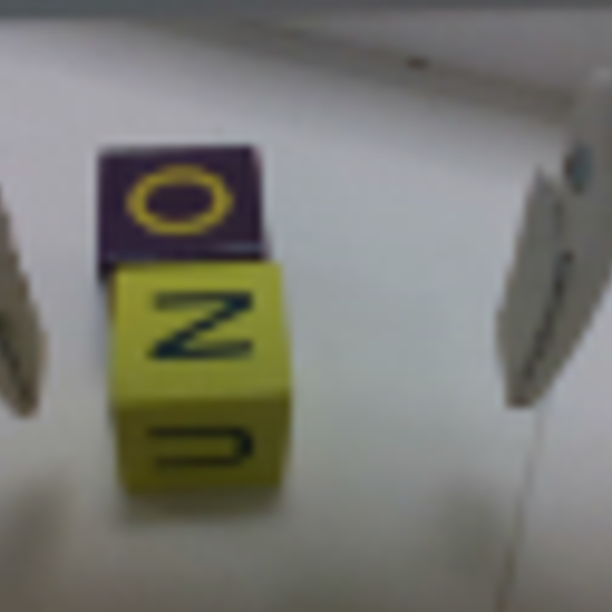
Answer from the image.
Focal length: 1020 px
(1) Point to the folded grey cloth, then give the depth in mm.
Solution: No folded grey cloth visible
(2) Given 400 millimeters, is the yellow block nearer the camera than that? Answer yes or no.
Solution: Yes
(3) What depth does the camera see the spot at pixel 578,480 at (mm)?
Solution: Approximately 218 millimeters
(4) From this vantage point, how far off is the spot at pixel 510,344 (mm)?
Solution: Approximately 192 millimeters
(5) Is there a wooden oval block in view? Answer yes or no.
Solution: No
